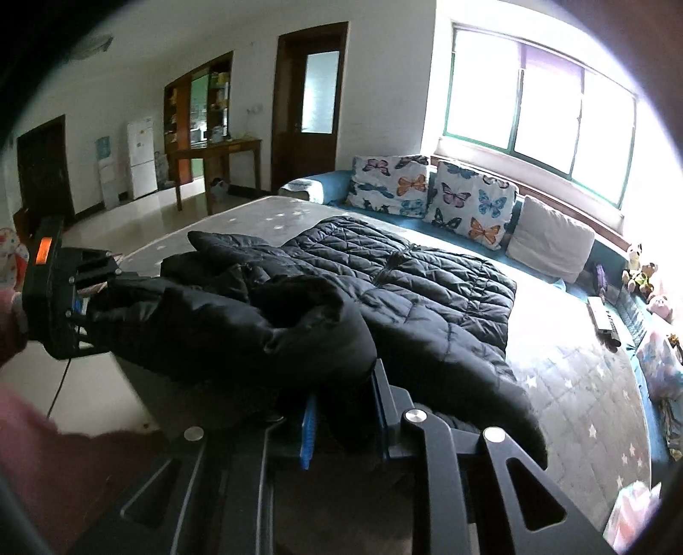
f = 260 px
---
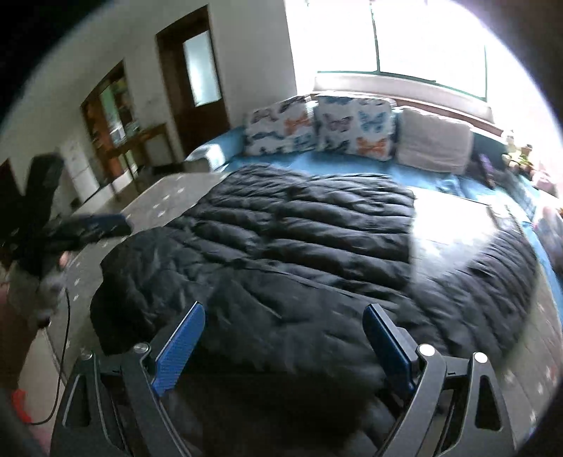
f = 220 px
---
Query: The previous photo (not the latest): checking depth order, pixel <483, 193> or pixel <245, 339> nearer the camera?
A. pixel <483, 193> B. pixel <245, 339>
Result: B.
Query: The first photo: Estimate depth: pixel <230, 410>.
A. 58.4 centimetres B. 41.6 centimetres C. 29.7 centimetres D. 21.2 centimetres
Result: D.
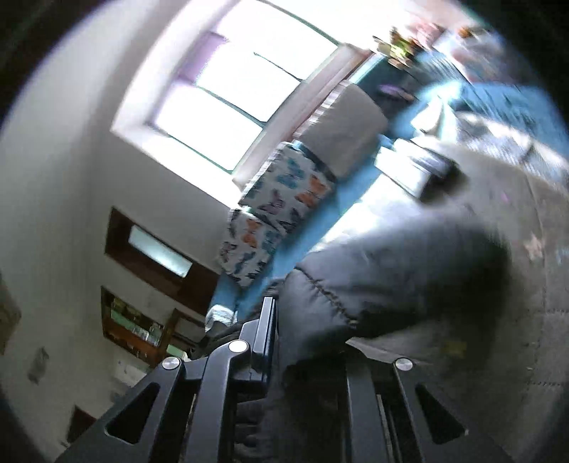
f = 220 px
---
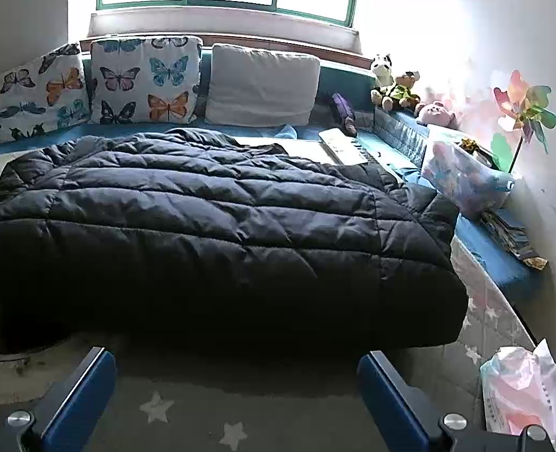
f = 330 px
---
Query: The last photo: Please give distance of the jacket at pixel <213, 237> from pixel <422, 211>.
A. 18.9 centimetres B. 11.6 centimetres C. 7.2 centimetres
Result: A.
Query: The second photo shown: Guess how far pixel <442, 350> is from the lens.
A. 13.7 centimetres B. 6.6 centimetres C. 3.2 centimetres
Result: A.
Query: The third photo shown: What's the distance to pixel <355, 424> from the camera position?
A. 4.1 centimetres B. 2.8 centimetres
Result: A.
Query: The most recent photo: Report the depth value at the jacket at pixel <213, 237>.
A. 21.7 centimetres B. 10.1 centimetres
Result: A.
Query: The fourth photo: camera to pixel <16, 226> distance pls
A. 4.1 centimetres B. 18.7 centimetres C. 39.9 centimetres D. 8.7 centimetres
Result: B.
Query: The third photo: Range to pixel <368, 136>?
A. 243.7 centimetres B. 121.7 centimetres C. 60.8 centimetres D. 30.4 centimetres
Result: B.
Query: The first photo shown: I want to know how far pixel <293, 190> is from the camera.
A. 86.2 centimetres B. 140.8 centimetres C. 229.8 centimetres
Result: B.
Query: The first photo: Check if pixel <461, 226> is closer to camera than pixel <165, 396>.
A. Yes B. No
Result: B.
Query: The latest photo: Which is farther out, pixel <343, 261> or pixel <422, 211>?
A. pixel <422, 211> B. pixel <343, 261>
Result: A.
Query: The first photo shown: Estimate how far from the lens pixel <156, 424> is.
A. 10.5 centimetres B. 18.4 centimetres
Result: B.
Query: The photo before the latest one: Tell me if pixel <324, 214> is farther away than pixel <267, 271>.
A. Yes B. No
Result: B.
